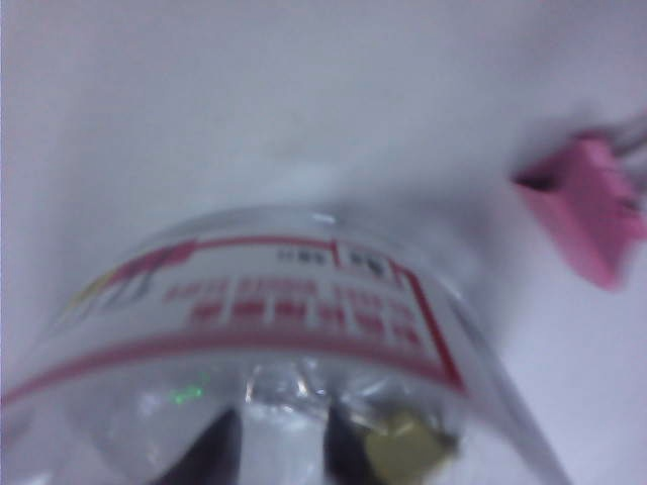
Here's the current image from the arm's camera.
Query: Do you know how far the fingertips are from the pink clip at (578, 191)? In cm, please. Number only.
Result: 7.2
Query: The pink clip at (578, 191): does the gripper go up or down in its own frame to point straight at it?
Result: up
